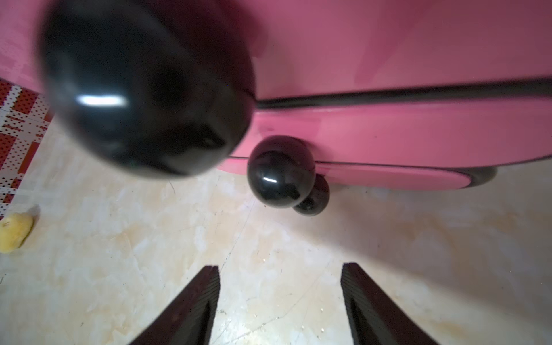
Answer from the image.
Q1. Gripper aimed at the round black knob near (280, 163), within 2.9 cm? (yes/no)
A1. No.

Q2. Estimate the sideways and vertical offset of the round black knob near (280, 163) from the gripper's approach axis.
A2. Right: 0.1 cm; up: 5.3 cm.

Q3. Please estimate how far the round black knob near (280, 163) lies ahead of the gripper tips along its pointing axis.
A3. About 1.4 cm.

